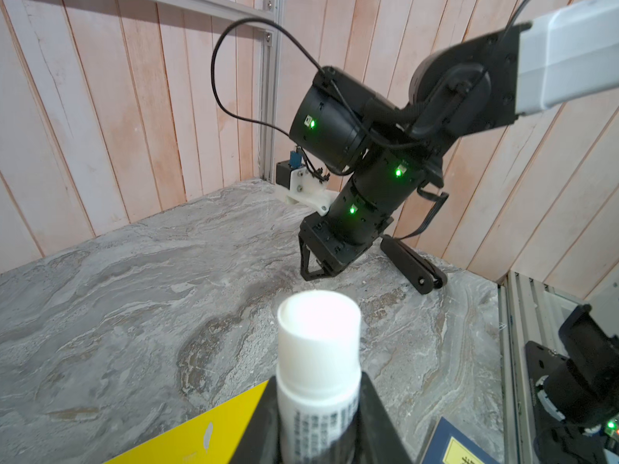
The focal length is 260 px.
Is the spot at column 19, row 295 nearer to the camera than the white plastic glue stick at column 319, row 353, or the other way round?
the white plastic glue stick at column 319, row 353
Of the two, the spot at column 179, row 389 and the spot at column 393, row 259, which one is farther back?
the spot at column 393, row 259
When you look at this photo, can you tell me which of the two, the spot at column 469, row 114 or the spot at column 350, row 348, is positioned farther away from the camera that took it?
the spot at column 469, row 114
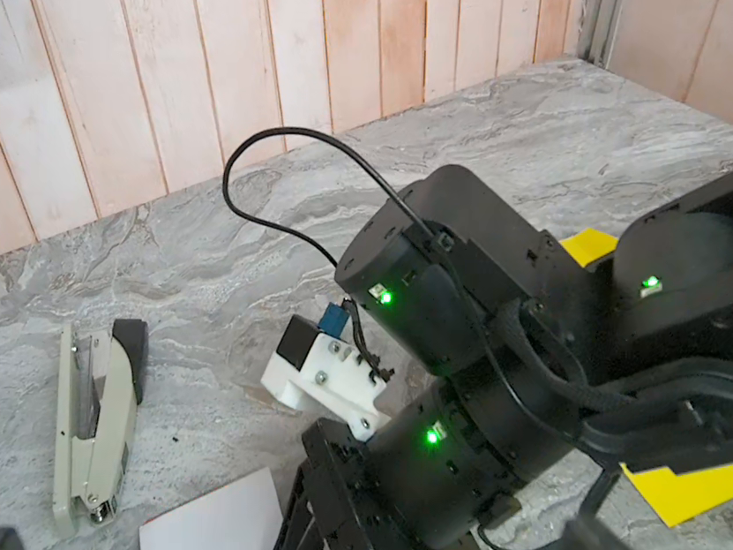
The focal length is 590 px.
Is the spot at column 311, row 51 nearer to the camera than the spot at column 141, row 280, or the other way round?
the spot at column 141, row 280
Of the two, the spot at column 8, row 104 and the spot at column 428, row 280, which one is farther back?
the spot at column 8, row 104
When you look at this photo, can you tell me which of the two, the spot at column 96, row 254 or the spot at column 128, row 359, is positioned farther away from the camera that took it?
the spot at column 96, row 254
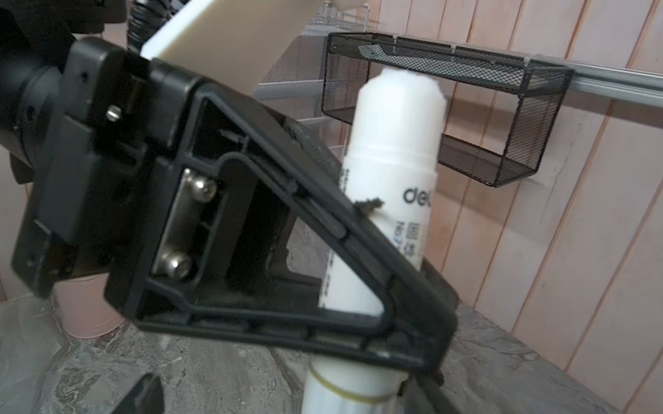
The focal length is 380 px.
Of the two, the white glue stick at column 391, row 198 and the spot at column 161, row 376, which one is farther back?
the spot at column 161, row 376
When you look at this photo, can you tell me which of the two, the spot at column 550, row 313 or the spot at column 354, row 195, is positioned farther away from the camera that took it?
the spot at column 550, row 313
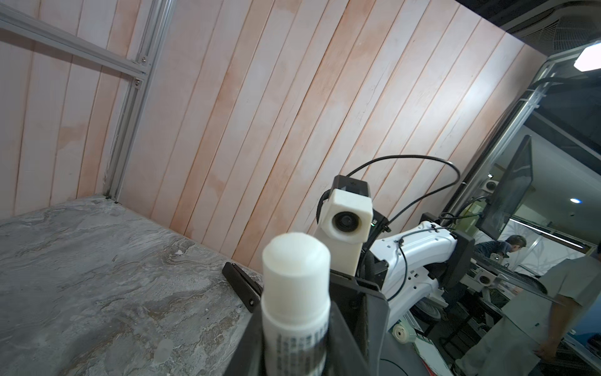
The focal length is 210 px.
Of the two, the spot at column 413, row 106 and the white glue stick at column 296, row 293, which one is farther back?
the spot at column 413, row 106
When you look at this photo, can you tell me which of the two, the spot at column 401, row 350 or the spot at column 90, row 314, is positioned farther away from the camera that took it?
the spot at column 401, row 350
